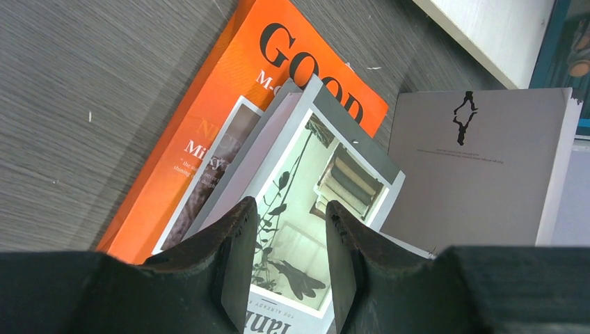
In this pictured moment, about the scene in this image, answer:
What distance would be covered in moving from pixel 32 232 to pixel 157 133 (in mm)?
103

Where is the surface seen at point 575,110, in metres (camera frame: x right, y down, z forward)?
(0.244, -0.051, 0.258)

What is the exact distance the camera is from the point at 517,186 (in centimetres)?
27.8

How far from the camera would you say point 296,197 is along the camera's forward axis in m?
0.234

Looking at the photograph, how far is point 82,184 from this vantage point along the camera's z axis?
0.208 metres

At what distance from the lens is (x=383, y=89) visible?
37.0 cm

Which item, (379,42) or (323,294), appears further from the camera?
(379,42)

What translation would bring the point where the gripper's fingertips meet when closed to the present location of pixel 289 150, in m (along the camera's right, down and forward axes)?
(-0.002, -0.031, 0.070)

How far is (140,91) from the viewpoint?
0.719ft

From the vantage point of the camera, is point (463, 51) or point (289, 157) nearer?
point (289, 157)

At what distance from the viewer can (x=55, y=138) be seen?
0.195 meters

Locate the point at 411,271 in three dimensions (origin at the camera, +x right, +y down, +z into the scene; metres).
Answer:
(0.017, 0.015, 0.043)

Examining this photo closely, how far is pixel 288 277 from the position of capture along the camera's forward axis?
0.244 metres

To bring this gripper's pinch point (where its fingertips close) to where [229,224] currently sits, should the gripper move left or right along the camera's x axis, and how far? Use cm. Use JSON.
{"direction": "left", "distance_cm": 2.1}

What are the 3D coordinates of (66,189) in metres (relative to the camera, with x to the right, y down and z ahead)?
(-0.156, 0.014, 0.204)

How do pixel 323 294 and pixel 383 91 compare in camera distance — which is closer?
pixel 323 294

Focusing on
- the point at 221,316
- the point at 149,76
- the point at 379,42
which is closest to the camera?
the point at 221,316

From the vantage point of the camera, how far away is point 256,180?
209 mm

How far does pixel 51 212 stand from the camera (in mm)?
201

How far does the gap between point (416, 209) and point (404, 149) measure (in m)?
0.075

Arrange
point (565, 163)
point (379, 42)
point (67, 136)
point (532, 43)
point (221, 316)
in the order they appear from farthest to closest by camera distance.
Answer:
1. point (532, 43)
2. point (379, 42)
3. point (565, 163)
4. point (67, 136)
5. point (221, 316)

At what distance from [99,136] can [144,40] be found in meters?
0.076

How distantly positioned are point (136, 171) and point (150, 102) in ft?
0.174

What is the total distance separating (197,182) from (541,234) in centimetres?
30.3

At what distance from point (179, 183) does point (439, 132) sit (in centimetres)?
28.4

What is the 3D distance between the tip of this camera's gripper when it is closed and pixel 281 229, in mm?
87

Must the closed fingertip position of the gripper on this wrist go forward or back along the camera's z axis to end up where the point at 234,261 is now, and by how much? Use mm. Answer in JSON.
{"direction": "back", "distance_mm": 58}
